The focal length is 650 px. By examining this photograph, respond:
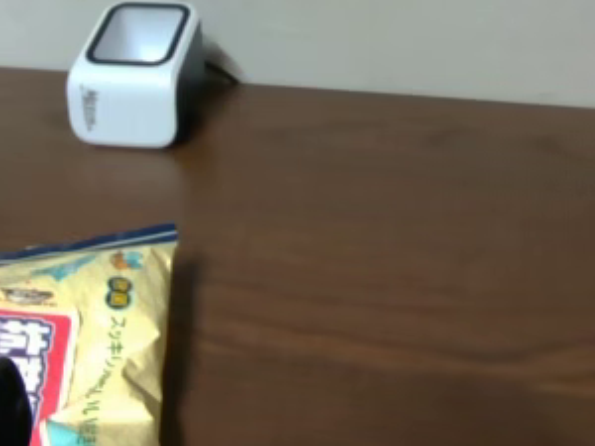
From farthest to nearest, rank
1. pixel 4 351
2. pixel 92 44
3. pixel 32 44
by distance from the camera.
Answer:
1. pixel 32 44
2. pixel 92 44
3. pixel 4 351

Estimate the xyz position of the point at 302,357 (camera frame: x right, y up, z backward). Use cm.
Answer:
(0.3, -6.7, -32.8)

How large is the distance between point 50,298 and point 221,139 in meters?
0.25

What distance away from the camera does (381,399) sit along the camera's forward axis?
0.30 meters

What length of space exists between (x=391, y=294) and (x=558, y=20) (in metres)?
0.31

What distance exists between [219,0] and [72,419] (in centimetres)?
42.2

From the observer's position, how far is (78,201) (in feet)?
1.48

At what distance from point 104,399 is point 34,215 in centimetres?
21.0

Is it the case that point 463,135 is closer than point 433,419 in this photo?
No

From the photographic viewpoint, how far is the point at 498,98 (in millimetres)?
571

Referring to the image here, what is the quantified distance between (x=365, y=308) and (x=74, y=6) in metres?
0.44

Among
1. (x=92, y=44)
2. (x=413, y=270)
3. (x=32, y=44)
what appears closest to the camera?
(x=413, y=270)

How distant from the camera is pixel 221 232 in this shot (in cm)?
41.9

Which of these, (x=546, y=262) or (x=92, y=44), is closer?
(x=546, y=262)

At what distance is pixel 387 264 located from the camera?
0.39 meters

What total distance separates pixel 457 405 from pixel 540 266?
4.78 inches

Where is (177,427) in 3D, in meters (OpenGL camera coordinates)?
(-0.052, -0.090, -0.298)

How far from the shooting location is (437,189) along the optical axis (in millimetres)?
454

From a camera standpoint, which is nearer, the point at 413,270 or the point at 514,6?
the point at 413,270

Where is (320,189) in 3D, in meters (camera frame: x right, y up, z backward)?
(0.017, 0.025, -0.458)

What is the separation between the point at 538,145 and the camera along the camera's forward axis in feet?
1.66

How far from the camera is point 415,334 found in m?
0.34

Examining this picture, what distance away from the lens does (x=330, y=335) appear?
340 millimetres
